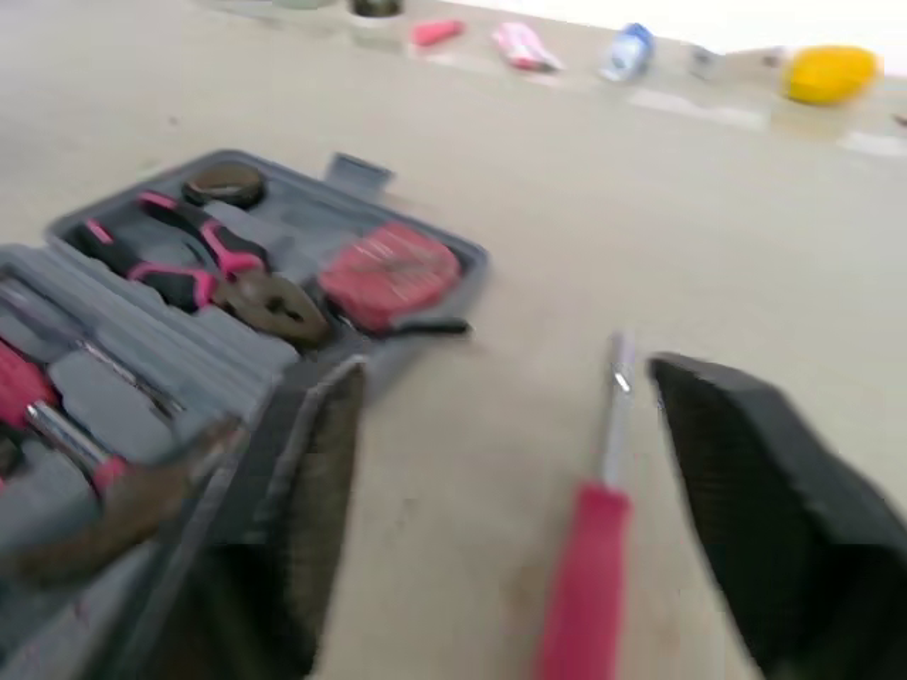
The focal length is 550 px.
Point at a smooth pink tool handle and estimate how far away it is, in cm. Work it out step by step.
Location: (584, 619)
Edges: (554, 580), (622, 587)
Span in the image = √((622 − 554)² + (587 − 580)²) = 68 px
Physical span ≈ 1.9 cm
Distance from the camera = focal length × physical span ÷ span in the image = 550 × 1.9 ÷ 68 = 15.4 cm
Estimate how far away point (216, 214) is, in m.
0.289
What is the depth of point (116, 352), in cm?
21.8
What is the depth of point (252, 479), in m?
0.062
